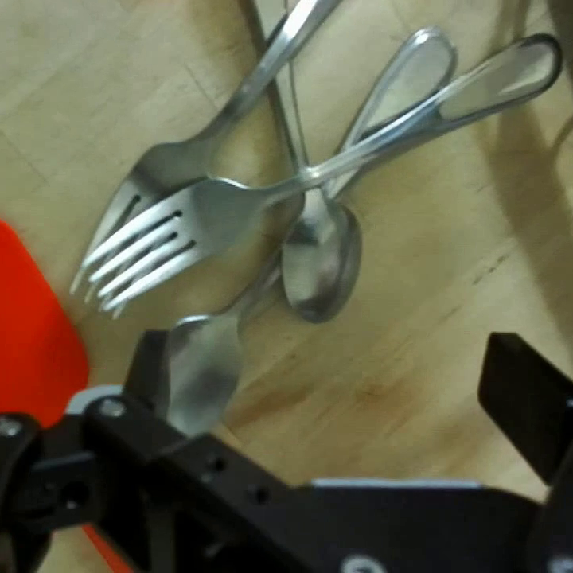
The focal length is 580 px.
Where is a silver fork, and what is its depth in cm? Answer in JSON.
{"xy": [200, 220], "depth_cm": 21.3}
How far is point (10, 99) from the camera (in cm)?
18.7
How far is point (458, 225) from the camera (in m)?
0.243
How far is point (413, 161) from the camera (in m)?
0.228
